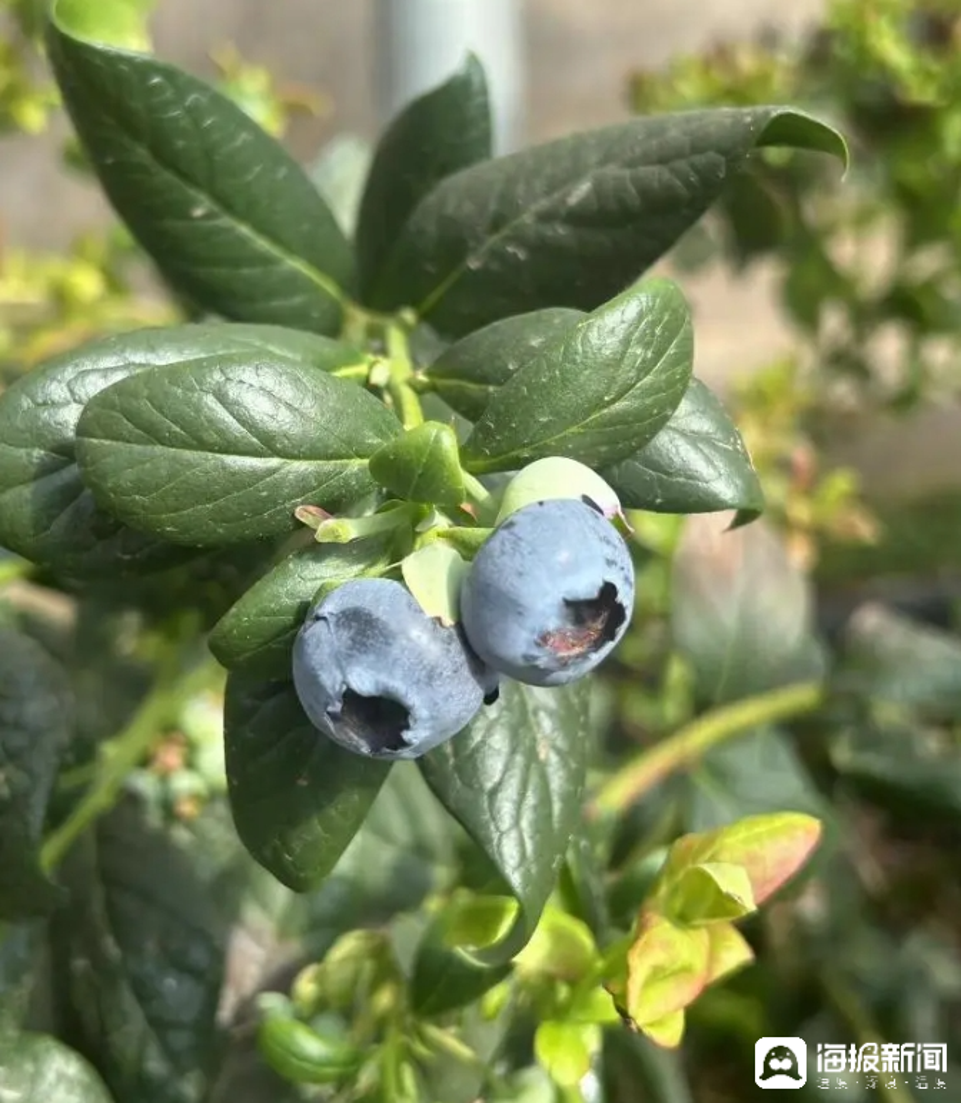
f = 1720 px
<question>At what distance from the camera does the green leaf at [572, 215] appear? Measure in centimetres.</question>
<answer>16.5 centimetres</answer>
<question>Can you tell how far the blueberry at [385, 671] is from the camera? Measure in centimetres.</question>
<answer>13.1 centimetres</answer>
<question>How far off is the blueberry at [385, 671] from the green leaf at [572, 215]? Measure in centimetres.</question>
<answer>5.6 centimetres</answer>
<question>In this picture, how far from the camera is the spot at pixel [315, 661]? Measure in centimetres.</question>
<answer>13.3 centimetres</answer>
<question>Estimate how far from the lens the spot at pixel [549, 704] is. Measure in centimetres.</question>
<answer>16.2 centimetres</answer>
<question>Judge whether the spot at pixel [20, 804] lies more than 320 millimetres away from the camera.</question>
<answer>no</answer>
